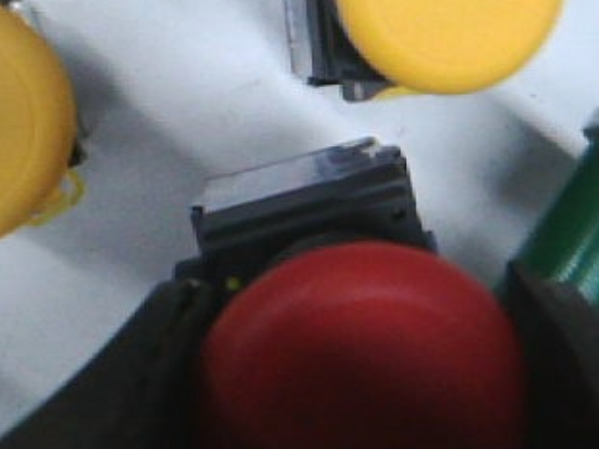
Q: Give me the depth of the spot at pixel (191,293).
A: Depth: 120 mm.
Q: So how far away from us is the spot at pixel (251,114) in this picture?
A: The depth is 217 mm.
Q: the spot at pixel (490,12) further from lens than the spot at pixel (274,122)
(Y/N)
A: N
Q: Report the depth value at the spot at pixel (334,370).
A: 105 mm, roughly.
